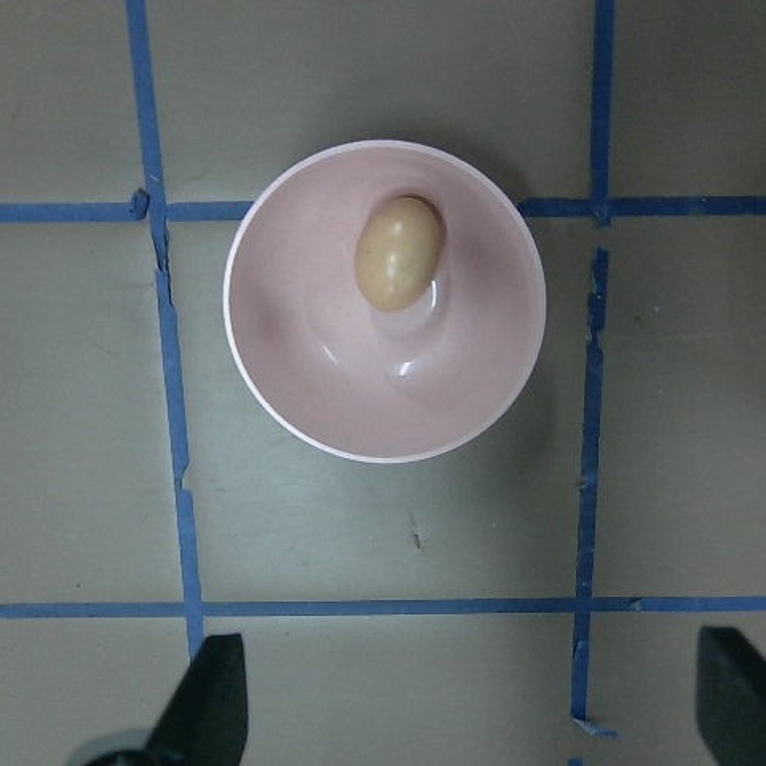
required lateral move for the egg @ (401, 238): left
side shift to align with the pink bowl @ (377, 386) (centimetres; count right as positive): -3
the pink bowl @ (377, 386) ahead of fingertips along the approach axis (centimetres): 24
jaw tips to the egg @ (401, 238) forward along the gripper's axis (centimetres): 20
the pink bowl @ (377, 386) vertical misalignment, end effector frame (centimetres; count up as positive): 3
